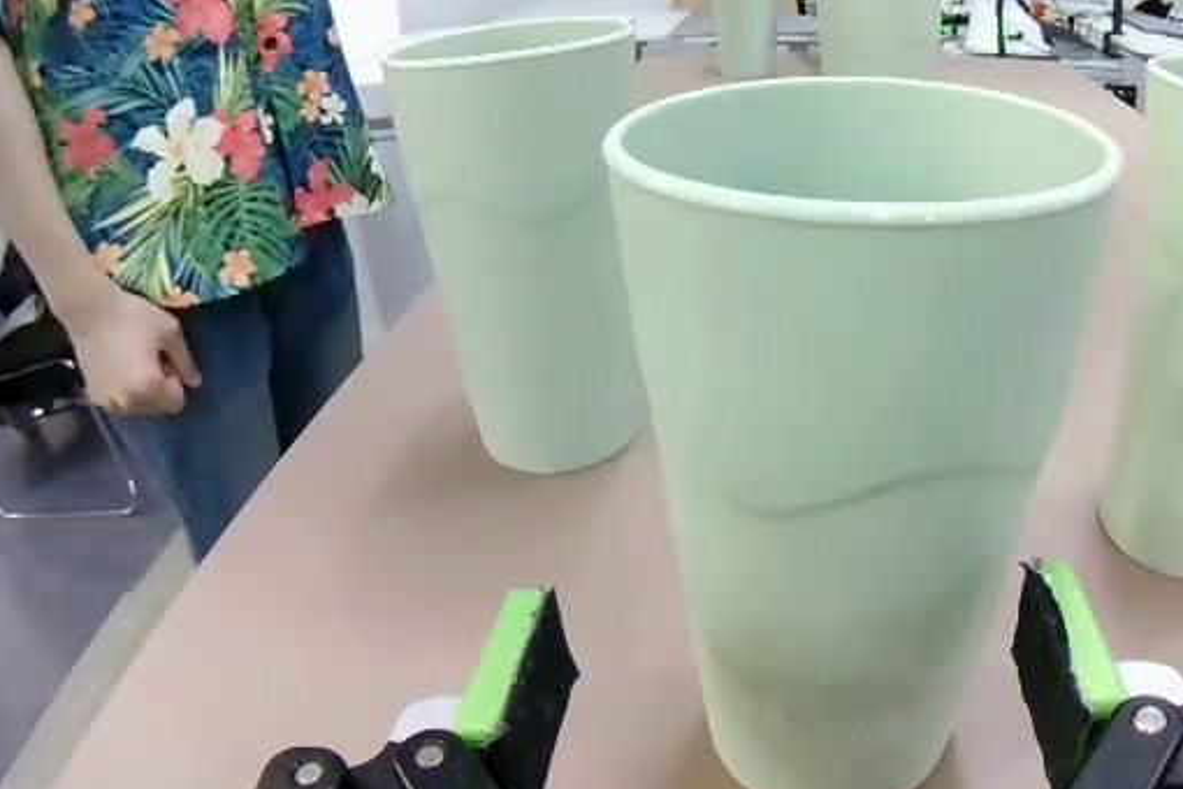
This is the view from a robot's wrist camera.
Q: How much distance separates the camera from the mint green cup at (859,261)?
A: roughly 4.3 inches
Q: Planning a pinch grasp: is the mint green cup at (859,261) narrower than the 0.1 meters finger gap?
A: yes
